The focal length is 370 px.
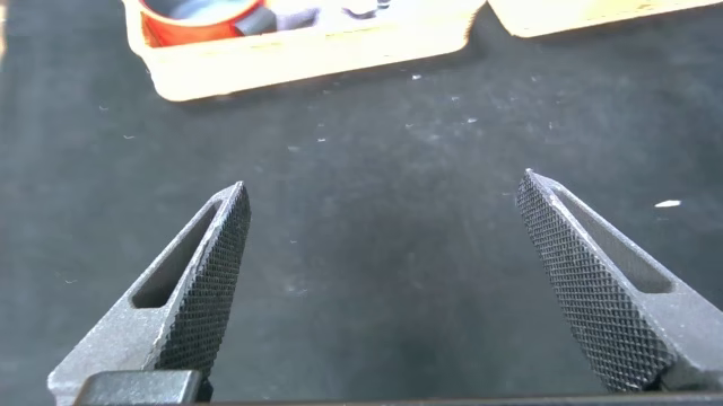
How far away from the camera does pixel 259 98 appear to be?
432 millimetres

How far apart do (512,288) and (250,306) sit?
243 millimetres

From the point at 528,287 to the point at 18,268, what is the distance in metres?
0.473

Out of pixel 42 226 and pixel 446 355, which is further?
pixel 42 226

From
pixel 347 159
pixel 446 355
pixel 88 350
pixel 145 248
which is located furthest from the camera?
pixel 347 159

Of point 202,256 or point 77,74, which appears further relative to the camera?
point 77,74

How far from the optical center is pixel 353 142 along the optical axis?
410mm

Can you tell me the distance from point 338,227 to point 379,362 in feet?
0.425

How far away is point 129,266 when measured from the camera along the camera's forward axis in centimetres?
33.6

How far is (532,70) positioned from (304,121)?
30.6 centimetres

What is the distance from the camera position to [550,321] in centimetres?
33.2

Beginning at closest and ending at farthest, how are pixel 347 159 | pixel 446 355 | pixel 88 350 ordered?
pixel 88 350 < pixel 446 355 < pixel 347 159

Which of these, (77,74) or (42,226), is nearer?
(42,226)

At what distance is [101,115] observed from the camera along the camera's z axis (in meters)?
0.412

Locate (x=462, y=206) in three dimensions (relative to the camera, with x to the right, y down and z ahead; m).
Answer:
(0.113, 0.006, 0.381)

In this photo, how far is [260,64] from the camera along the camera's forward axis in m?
0.411

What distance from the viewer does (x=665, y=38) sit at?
521 millimetres

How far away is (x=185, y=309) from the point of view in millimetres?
77

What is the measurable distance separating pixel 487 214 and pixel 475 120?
0.124m

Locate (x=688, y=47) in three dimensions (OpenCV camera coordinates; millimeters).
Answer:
(475, -219, 514)

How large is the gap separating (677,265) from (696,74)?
30.0 cm

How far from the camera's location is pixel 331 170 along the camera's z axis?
39.3cm

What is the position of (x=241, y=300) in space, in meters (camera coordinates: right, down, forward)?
(-0.102, 0.089, 0.328)
